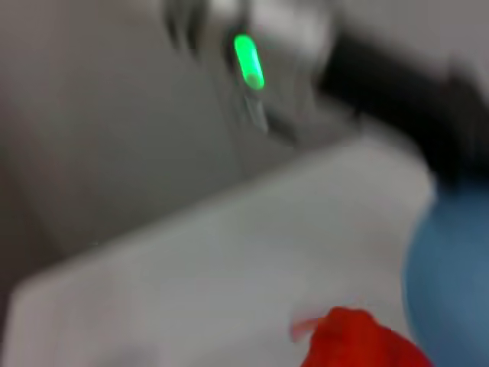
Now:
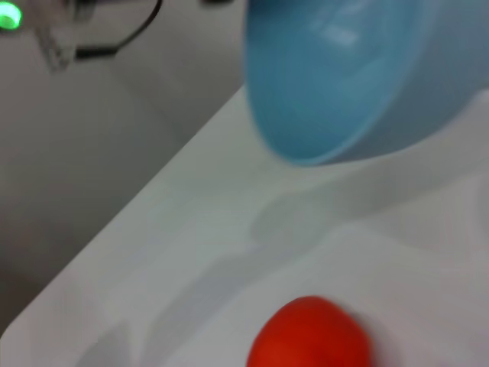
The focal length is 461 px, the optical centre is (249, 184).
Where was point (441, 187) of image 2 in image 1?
out of view
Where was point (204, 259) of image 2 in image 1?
[254, 297]
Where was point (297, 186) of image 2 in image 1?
[380, 268]
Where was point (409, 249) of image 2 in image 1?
out of view
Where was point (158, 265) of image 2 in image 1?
[202, 279]
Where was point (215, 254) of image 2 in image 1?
[269, 297]
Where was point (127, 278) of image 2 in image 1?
[165, 276]
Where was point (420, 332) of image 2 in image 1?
out of view
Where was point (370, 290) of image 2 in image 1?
out of view
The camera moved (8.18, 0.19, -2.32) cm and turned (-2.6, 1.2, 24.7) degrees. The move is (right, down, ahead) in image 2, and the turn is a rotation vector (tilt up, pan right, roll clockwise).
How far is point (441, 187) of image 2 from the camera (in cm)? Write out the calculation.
In image 1: out of view, so can't triangulate
Depth by eye ~ 35.0 cm
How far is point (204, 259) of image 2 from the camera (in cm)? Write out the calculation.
In image 1: (254, 297)
Lens distortion: small
Without the rotation = (254, 297) rotated by (2.6, -1.2, -24.7) degrees = (286, 265)
Disparity in x = 286 - 204 = 82 px
Pixels from centre = 286 - 249 = 37 px
Depth = (focal length * move right - pixels from centre * move ahead) / disparity = (461 * 8.18 - 37 * (-2.32)) / 82 = (3770.98 - (-85.84)) / 82 = 3856.82 / 82 = 47.0 cm
